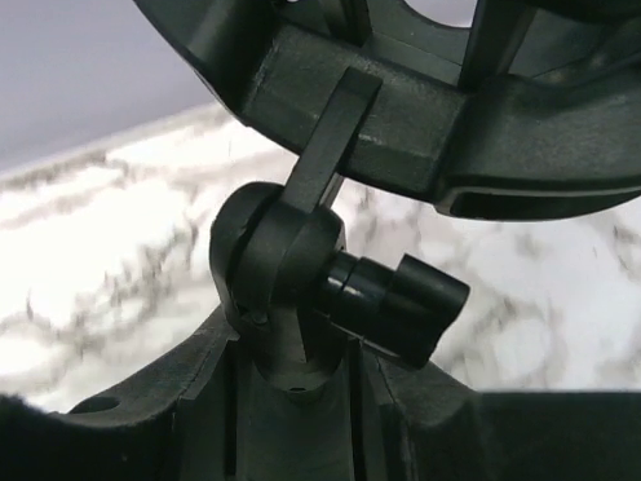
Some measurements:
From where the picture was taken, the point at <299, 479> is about 21.2 centimeters away.
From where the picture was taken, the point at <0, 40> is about 24.5 centimeters away.
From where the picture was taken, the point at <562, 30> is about 8.0 centimeters away.
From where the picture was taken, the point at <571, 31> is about 8.0 centimeters away.
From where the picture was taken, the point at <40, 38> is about 25.3 centimeters away.
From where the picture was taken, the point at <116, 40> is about 27.2 centimeters away.
